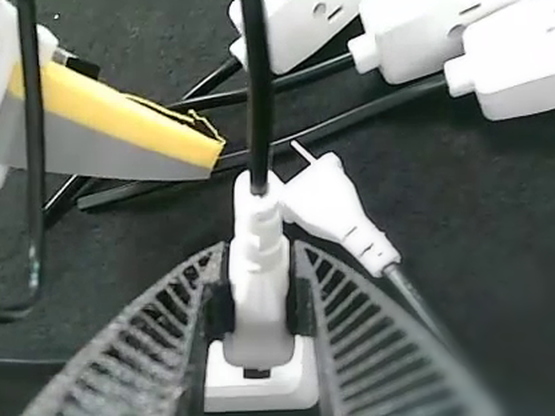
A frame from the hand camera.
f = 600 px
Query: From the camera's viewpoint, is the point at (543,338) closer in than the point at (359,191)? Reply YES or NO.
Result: YES
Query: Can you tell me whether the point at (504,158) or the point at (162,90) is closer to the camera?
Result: point at (504,158)
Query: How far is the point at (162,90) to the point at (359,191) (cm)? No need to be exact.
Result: 10
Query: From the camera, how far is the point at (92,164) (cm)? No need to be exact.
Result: 16
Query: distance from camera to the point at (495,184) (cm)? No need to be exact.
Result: 17
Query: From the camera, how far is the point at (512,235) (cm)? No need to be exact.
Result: 16
